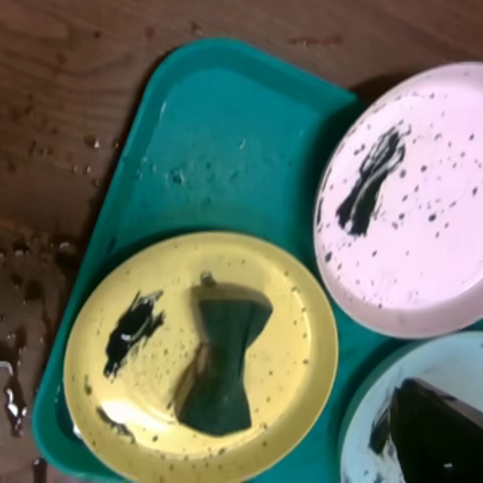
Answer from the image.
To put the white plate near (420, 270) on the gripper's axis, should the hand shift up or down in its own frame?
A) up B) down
B
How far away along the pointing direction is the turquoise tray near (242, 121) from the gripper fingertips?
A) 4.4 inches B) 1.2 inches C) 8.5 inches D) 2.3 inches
C
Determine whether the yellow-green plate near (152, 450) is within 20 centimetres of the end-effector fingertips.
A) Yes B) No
B
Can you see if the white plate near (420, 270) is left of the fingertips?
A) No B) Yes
A
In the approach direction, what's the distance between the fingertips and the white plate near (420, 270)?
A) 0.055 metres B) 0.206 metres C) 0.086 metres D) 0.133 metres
B
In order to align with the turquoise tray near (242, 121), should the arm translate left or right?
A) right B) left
A
